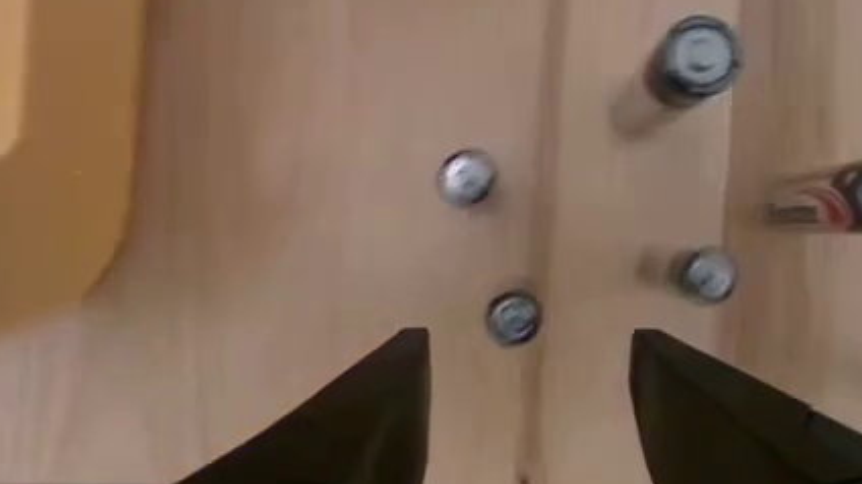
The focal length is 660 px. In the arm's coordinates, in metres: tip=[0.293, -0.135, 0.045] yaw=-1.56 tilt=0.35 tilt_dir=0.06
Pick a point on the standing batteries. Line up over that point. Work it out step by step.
Standing batteries: at (513, 318)
Where the gripper would land: (523, 330)
Error right in the picture ≈ -0.002 m
Error up in the picture ≈ 0.003 m
Picture right, in the arm's axes = (cos(yaw), sin(yaw)) = (cos(-1.56), sin(-1.56)) = (0.011, -1.000)
Picture up, in the arm's axes = (-sin(yaw), cos(yaw)) = (1.000, 0.011)
Move = error right × picture right + error up × picture up = -0.002 × (0.011, -1.000) + 0.003 × (1.000, 0.011) = (0.003, 0.002) m
Target = tip + move = (0.293, -0.135) + (0.003, 0.002) = (0.296, -0.133) m
Distance to move = √(0.003² + 0.002²) = 0.004 m
Lined up before moving (within 0.02 m)? 0.004 < 0.02, so yes
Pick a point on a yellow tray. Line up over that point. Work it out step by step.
Yellow tray: at (5, 143)
Where the gripper would land: (523, 330)
Error right in the picture ≈ -0.097 m
Error up in the picture ≈ 0.038 m
Picture right, in the arm's axes = (cos(yaw), sin(yaw)) = (cos(-1.56), sin(-1.56)) = (0.011, -1.000)
Picture up, in the arm's axes = (-sin(yaw), cos(yaw)) = (1.000, 0.011)
Move = error right × picture right + error up × picture up = -0.097 × (0.011, -1.000) + 0.038 × (1.000, 0.011) = (0.037, 0.097) m
Target = tip + move = (0.293, -0.135) + (0.037, 0.097) = (0.330, -0.038) m
Distance to move = √(0.037² + 0.097²) = 0.104 m
Lined up before moving (within 0.02 m)? 0.104 ≥ 0.02, so no
